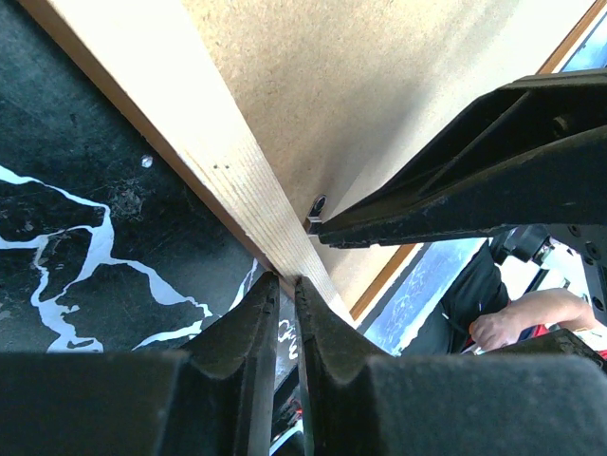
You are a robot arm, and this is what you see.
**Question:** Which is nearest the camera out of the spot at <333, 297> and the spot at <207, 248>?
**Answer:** spot at <207, 248>

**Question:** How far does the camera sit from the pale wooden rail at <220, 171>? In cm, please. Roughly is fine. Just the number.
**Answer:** 8

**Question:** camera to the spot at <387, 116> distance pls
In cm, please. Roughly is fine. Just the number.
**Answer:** 15

